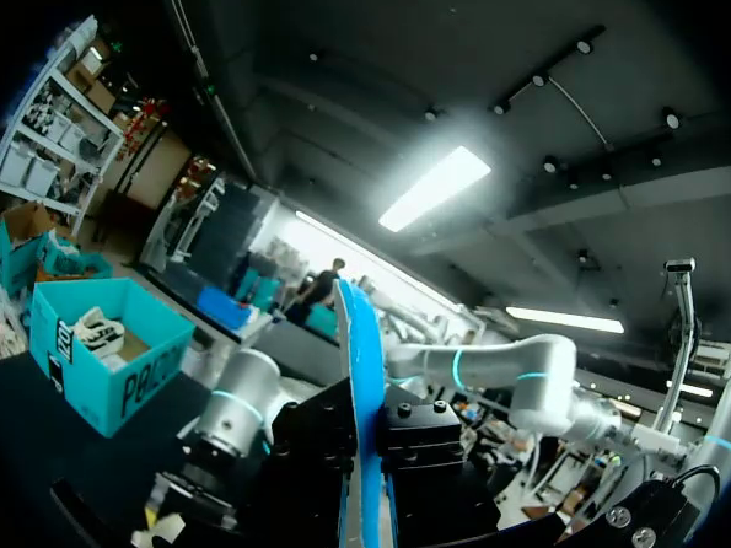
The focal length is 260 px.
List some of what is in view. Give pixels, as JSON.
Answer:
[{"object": "insole", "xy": [358, 392]}, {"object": "shoebox", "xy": [96, 355]}]

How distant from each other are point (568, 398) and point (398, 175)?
3.12 meters

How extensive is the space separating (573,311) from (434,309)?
2.48 metres

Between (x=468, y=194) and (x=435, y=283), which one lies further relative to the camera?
(x=435, y=283)

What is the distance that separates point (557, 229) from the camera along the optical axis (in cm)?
228.6

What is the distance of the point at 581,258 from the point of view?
229.9 centimetres

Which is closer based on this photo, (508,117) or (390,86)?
(508,117)

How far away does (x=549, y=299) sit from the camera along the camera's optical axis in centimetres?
336.6

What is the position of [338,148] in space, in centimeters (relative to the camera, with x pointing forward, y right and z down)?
(319.7, -36.0, -169.7)

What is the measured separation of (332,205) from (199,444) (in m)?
4.55

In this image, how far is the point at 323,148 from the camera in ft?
10.99

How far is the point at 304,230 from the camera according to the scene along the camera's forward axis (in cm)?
446.2

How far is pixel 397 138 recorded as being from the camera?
8.222 feet

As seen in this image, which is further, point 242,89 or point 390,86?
point 242,89

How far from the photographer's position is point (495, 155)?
1983mm

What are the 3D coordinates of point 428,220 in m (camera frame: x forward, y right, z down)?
(3.613, 0.897, -0.773)

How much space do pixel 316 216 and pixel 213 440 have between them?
169.03 inches

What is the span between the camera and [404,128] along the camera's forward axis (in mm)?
2318
